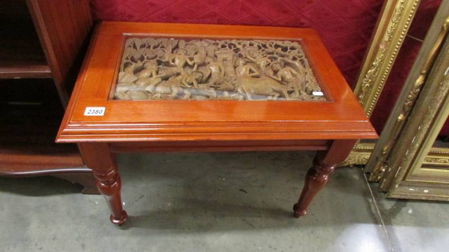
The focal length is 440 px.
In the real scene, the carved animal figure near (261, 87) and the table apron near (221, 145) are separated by 170 mm, point to point.
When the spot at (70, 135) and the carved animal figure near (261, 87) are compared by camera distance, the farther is the carved animal figure near (261, 87).
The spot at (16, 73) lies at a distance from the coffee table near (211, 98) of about 430 mm.
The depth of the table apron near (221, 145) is 956 mm.
